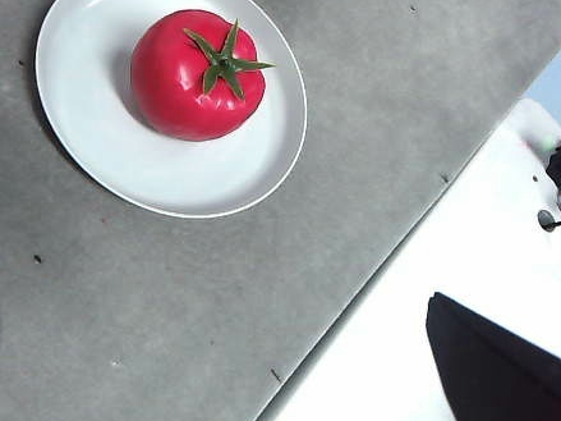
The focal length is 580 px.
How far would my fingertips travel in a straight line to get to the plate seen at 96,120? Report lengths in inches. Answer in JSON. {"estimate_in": 10.2}
